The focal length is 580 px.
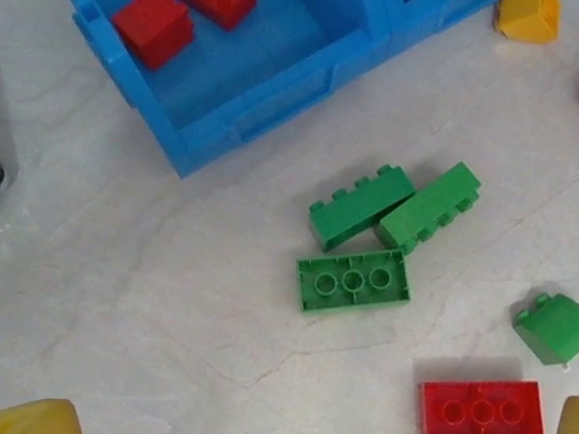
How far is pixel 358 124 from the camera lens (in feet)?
1.28

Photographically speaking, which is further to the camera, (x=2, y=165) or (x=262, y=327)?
(x=2, y=165)

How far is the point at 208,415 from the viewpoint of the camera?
34.2cm

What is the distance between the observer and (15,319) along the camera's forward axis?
0.36 meters

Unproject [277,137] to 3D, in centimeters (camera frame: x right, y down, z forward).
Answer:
(-0.8, -5.4, 39.0)

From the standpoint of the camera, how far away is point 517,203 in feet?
1.21

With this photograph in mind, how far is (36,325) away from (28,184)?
0.309ft

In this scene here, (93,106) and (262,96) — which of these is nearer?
(262,96)

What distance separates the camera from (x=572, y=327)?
0.32m

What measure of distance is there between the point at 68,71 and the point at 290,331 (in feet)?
0.79

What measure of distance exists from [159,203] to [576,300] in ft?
0.89

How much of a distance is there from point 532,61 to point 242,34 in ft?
0.68

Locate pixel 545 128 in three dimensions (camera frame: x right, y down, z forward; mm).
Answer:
(174, -60, 383)

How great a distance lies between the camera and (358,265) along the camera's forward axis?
13.70 inches

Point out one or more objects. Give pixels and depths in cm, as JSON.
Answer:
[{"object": "red lego", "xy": [482, 411], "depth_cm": 31.6}]

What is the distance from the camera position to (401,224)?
13.25 inches

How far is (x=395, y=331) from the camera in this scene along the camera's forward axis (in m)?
0.35

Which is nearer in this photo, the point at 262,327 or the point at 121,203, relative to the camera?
the point at 262,327
